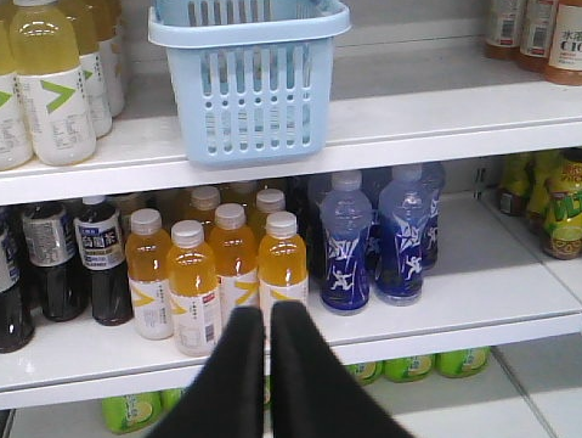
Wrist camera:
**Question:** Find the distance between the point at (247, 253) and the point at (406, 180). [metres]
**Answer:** I'd say 0.24 m.

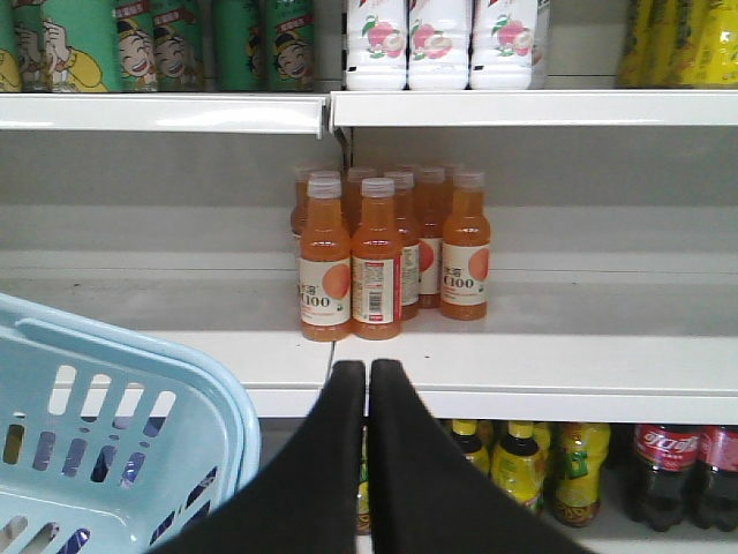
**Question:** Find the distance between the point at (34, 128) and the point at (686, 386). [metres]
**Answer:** I'd say 0.69 m.

